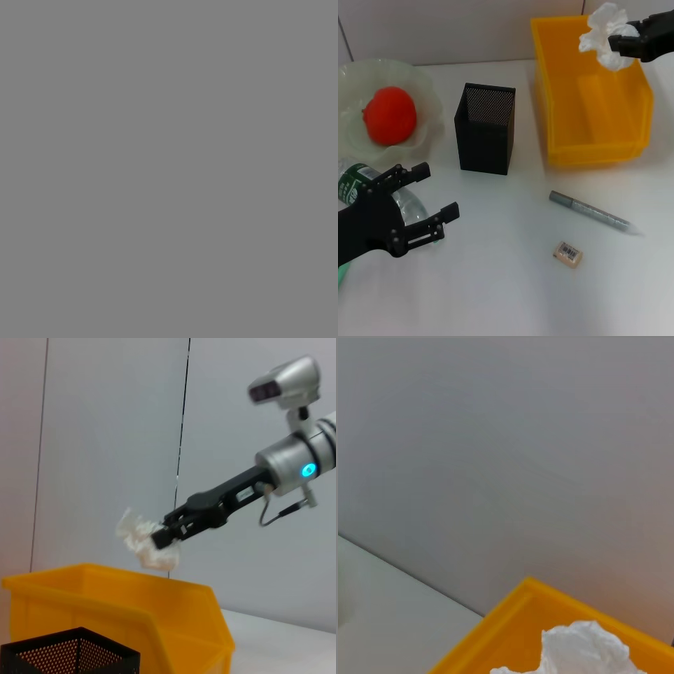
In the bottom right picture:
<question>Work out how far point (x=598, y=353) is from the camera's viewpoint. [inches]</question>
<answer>Somewhere near 12.4 inches.</answer>
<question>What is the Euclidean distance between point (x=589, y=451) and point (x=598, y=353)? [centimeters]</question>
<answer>The distance is about 6.6 centimeters.</answer>
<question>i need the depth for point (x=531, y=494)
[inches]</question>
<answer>The camera is 15.2 inches from point (x=531, y=494).</answer>
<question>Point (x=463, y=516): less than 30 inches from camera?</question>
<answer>yes</answer>
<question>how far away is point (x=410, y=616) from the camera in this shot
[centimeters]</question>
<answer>I'd say 46.2 centimeters.</answer>
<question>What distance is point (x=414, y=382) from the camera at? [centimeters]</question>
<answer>40.4 centimeters from the camera.</answer>
